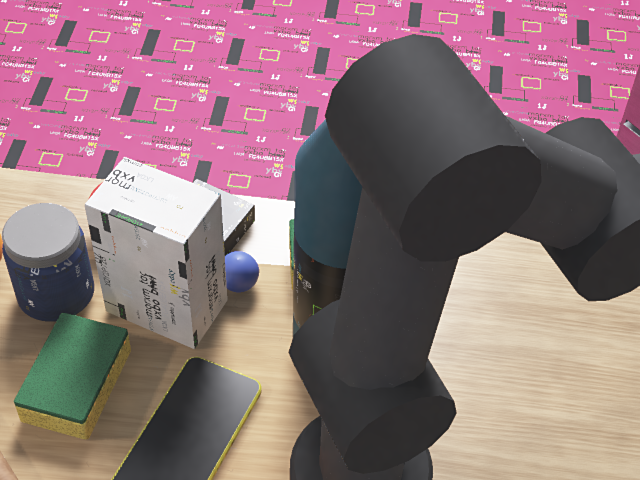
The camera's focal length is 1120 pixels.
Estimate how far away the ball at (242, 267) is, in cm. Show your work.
Physical size ≈ 3.7 cm
Edge pixels: (242, 252), (242, 291)
Apparent size = 291 − 252 = 39 px
Depth = focal length × physical size ÷ apparent size = 1120 × 3.7 ÷ 39 = 106.3 cm
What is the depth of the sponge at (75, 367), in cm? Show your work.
Physical size ≈ 10.6 cm
Edge pixels: (47, 428), (98, 321)
Apparent size = √((98 − 47)² + (428 − 321)²) = 119 px
Depth = focal length × physical size ÷ apparent size = 1120 × 10.6 ÷ 119 = 99.8 cm
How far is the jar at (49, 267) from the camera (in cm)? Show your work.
Physical size ≈ 10.4 cm
Edge pixels: (31, 205), (63, 312)
Apparent size = √((63 − 31)² + (312 − 205)²) = 112 px
Depth = focal length × physical size ÷ apparent size = 1120 × 10.4 ÷ 112 = 104.0 cm
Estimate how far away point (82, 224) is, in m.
1.147
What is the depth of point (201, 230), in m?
0.959
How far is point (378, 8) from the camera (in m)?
2.605
